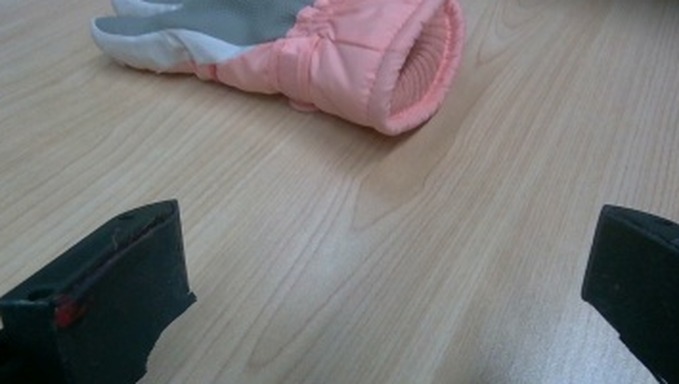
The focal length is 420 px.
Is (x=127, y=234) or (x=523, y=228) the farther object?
(x=523, y=228)

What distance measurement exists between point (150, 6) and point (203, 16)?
39 mm

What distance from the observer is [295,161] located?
7.10 inches

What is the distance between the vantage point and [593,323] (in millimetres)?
126

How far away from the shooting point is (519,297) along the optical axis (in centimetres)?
13.3

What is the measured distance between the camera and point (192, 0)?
0.220 metres

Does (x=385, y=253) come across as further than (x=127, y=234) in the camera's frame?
Yes

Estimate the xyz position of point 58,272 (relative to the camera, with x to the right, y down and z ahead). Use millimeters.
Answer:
(-42, 12, 62)

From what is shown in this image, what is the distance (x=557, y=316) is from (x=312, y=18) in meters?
0.152

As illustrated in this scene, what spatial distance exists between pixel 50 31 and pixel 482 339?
12.31 inches

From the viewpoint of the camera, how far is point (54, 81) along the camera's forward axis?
23.2 centimetres

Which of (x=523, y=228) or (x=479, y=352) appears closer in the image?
(x=479, y=352)

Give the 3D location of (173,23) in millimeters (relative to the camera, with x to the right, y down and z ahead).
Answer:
(-84, -85, 213)

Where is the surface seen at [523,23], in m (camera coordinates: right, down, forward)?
(0.112, -0.102, 0.253)

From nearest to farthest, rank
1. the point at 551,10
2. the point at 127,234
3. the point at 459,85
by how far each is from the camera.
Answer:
the point at 127,234 → the point at 459,85 → the point at 551,10

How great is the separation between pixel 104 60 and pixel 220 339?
197 mm

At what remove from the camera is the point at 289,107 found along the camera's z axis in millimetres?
206

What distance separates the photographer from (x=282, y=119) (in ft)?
0.657

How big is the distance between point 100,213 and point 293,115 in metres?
0.093

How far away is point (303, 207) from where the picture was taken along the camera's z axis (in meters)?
0.163

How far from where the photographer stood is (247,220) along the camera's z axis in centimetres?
16.0

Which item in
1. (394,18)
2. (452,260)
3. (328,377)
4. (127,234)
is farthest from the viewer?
(394,18)

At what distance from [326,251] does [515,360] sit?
0.229ft
